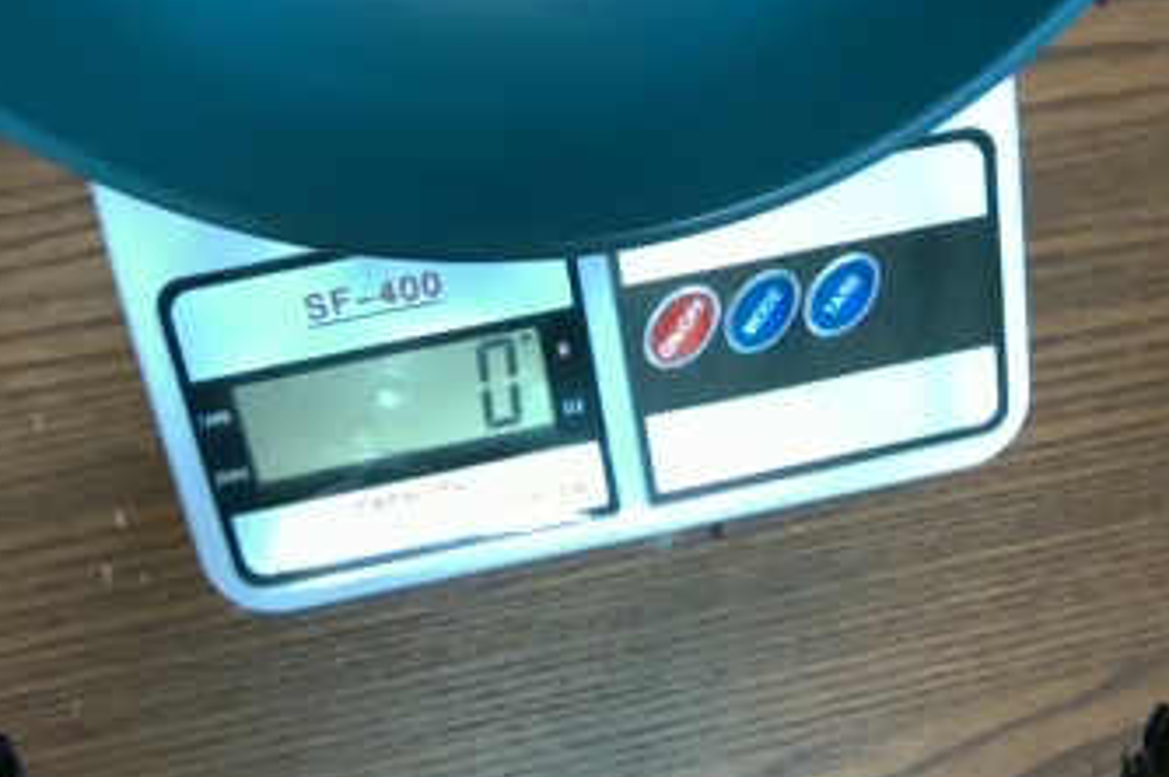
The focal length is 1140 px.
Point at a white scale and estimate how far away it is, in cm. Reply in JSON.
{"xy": [435, 418], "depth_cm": 19.6}
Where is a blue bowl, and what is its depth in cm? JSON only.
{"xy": [460, 12], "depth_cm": 17.1}
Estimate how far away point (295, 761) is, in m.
0.22
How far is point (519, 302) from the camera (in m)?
0.19
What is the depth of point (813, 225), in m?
0.19
